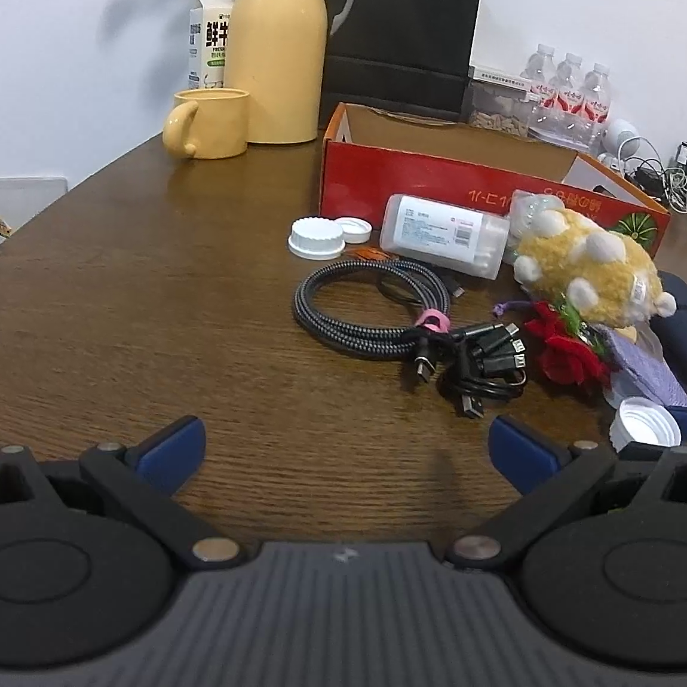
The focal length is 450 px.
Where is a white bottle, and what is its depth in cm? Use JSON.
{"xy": [444, 237], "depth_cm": 28.3}
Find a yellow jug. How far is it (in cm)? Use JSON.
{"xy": [278, 42], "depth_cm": 49.2}
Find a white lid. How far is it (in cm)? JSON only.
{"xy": [644, 428], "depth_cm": 18.0}
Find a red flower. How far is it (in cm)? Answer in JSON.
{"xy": [569, 356], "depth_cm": 20.6}
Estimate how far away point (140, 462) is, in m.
0.10
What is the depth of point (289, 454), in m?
0.18
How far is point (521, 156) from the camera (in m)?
0.53
